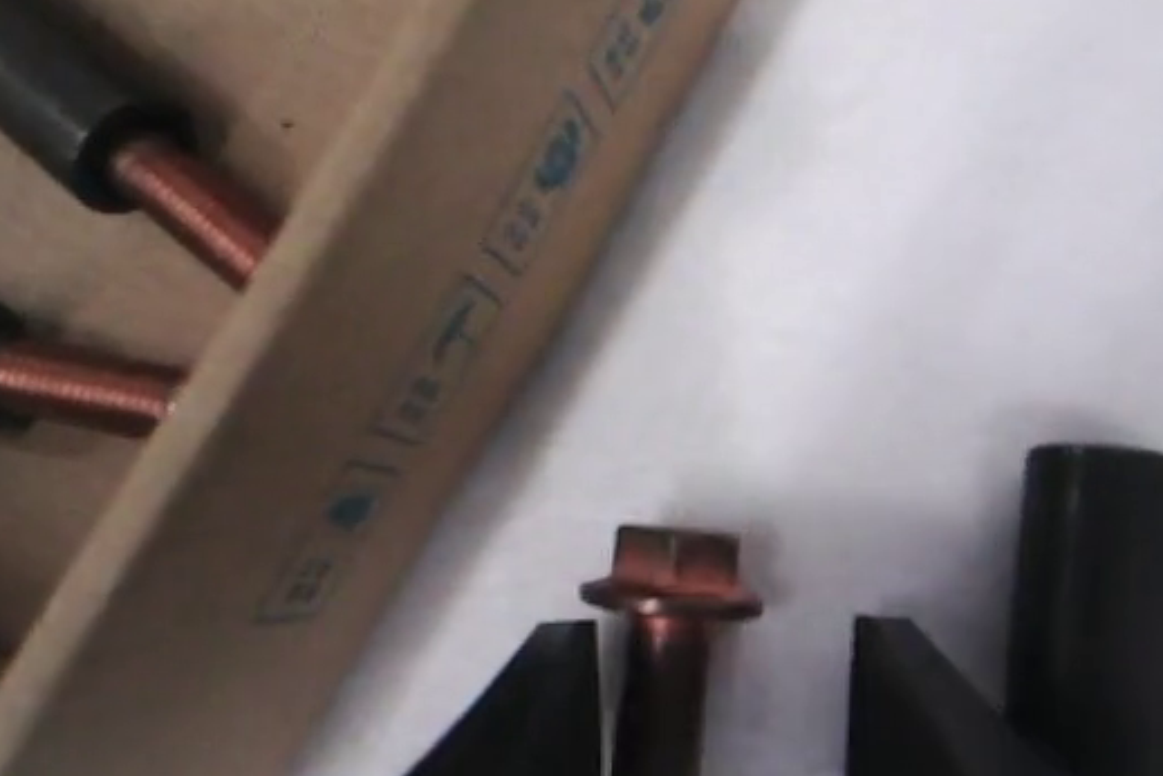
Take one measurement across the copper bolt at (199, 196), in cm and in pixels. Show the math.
Real span ~ 1.0 cm
Opposite edges: (170, 231), (219, 173)
Span in the image = sqrt((219 - 170)**2 + (231 - 173)**2) = 76 px
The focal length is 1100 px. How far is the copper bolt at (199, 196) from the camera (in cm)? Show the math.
Distance = focal length * real span / span in the image = 1100 * 1.0 / 76 = 14.5 cm
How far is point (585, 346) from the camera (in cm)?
15.1
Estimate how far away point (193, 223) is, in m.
0.14
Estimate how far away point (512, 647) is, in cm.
14.5
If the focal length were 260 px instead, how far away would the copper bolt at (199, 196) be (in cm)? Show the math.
Distance = focal length * real span / span in the image = 260 * 1.0 / 76 = 3.4 cm
